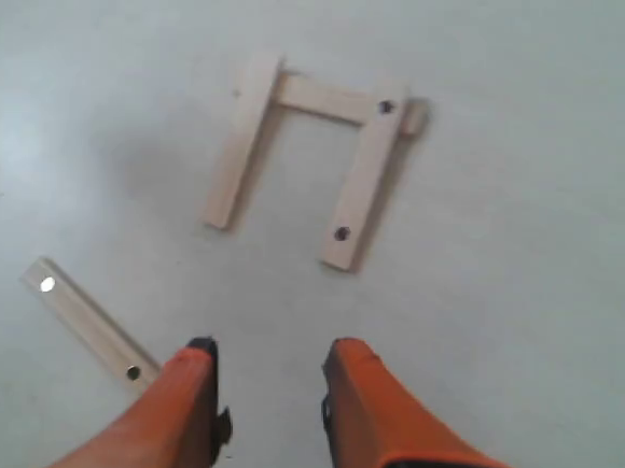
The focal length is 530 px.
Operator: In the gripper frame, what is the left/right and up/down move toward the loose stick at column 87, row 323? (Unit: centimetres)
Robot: left: 10.6 centimetres; down: 8.1 centimetres
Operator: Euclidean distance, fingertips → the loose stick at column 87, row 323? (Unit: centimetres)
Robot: 21.4 centimetres
